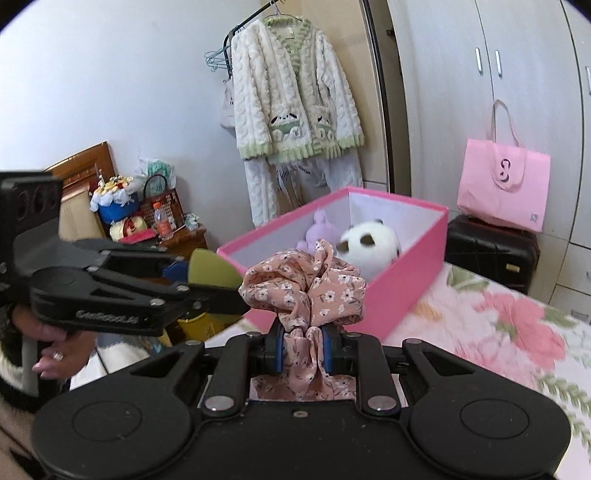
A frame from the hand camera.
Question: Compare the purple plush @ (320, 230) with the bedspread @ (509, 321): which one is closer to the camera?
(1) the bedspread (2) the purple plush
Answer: 1

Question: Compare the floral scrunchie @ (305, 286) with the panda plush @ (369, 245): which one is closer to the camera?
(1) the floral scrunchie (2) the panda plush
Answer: 1

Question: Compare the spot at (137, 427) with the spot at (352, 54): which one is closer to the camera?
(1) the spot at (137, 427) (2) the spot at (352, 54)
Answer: 1

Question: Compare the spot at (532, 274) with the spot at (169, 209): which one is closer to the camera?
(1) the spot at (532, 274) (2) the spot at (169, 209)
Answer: 1

